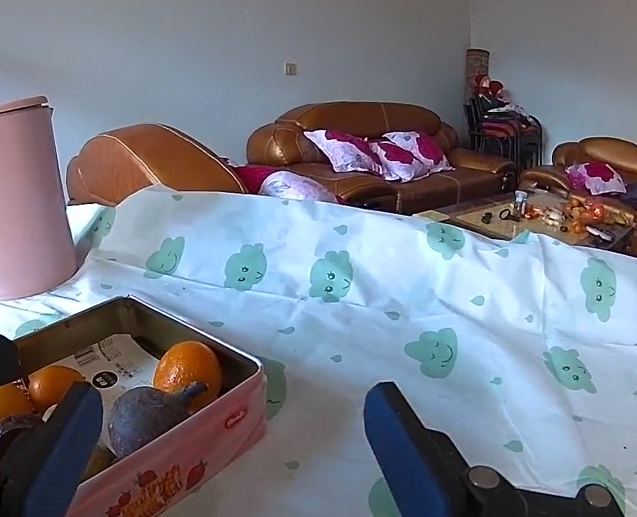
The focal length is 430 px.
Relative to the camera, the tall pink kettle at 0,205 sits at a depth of 35.5 cm.
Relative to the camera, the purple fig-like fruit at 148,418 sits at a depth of 19.4 cm.
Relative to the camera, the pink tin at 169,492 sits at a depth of 18.6 cm.
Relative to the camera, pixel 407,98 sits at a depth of 371.8 cm.
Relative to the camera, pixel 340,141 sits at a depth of 261.1 cm.
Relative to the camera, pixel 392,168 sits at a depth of 271.4 cm.
